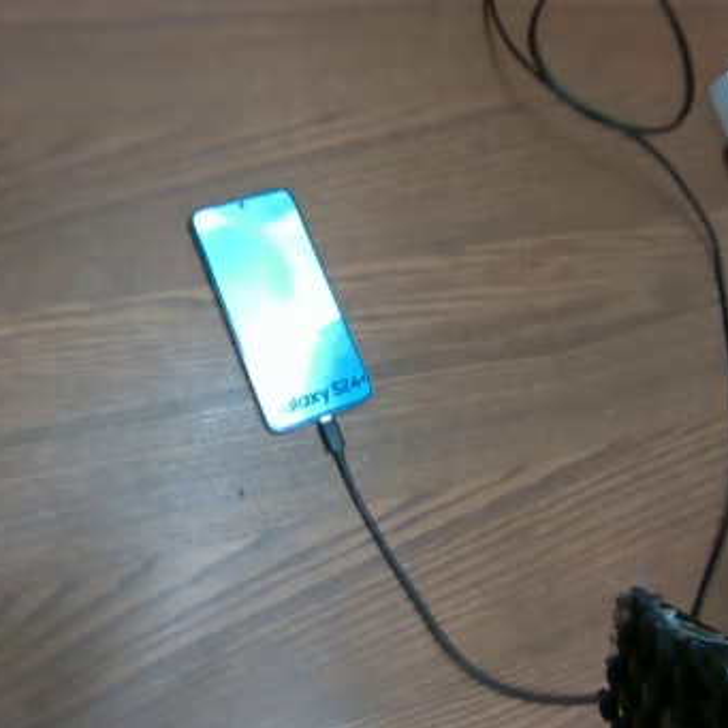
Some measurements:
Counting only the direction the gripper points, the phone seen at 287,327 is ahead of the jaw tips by thirty-six centimetres.
